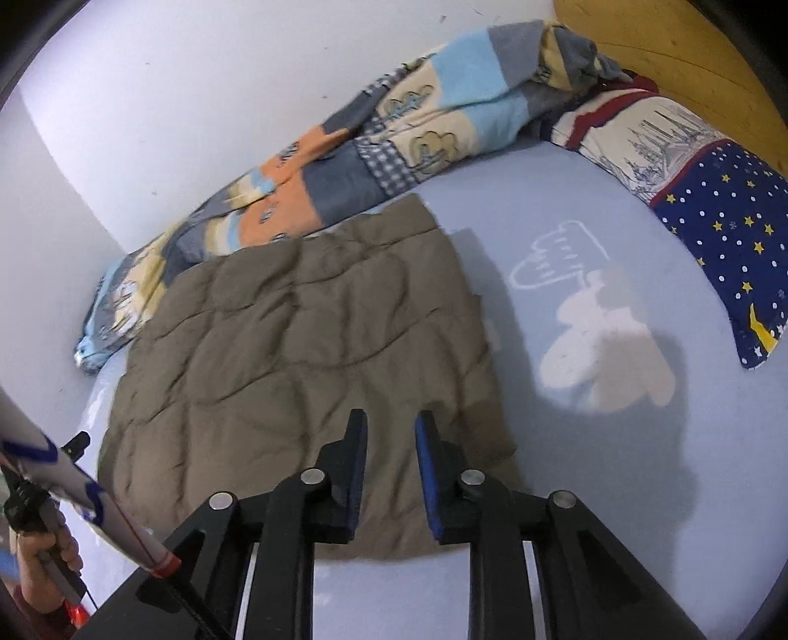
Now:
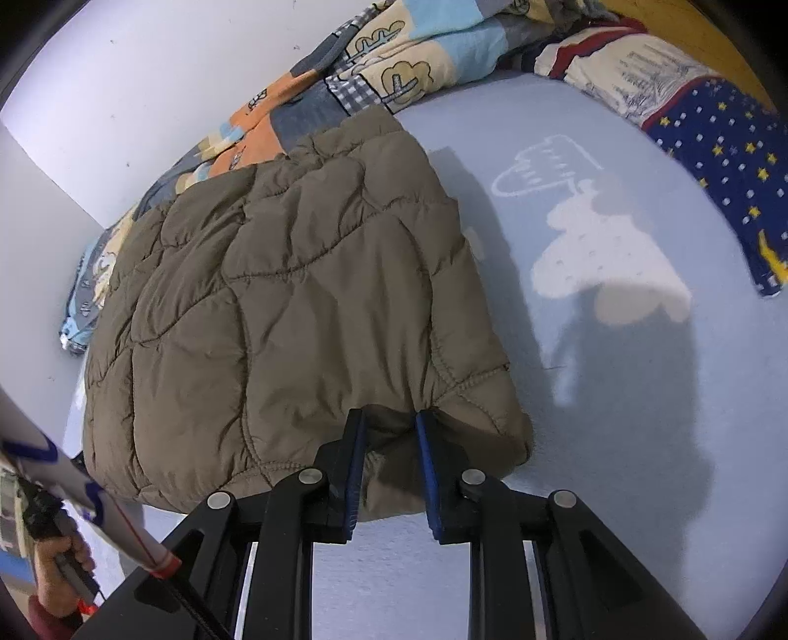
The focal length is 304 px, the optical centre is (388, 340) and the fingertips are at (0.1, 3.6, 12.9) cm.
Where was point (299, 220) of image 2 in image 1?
[352, 321]
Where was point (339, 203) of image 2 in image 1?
[386, 308]
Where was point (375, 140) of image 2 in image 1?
[415, 239]
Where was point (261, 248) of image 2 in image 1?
[319, 341]
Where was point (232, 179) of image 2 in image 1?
[278, 254]
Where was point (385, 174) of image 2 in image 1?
[425, 281]
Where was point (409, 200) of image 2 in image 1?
[446, 311]
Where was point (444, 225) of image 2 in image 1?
[473, 335]
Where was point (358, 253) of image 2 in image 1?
[405, 356]
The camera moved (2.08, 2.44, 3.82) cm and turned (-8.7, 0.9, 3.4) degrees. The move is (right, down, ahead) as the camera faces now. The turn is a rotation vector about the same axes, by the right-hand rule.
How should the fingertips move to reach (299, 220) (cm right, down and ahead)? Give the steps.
In image 1: (352, 321)
Lens distortion: too large to triangulate
Depth ≈ 15.0 cm
Right of the camera ≈ -4.8 cm
Down from the camera ≈ -6.5 cm
Offset = (right, down, depth) - fingertips = (-4.8, -6.5, 15.0) - (0.1, 3.6, 12.9) = (-4.9, -10.1, 2.1) cm
Would closing now pinch that exact spot? no
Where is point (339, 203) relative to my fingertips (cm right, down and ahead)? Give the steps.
In image 1: (386, 308)
Lens distortion: too large to triangulate
Depth ≈ 14.9 cm
Right of the camera ≈ -2.7 cm
Down from the camera ≈ -7.3 cm
Offset = (right, down, depth) - fingertips = (-2.7, -7.3, 14.9) - (0.1, 3.6, 12.9) = (-2.8, -10.9, 2.0) cm
Would closing now pinch that exact spot? no
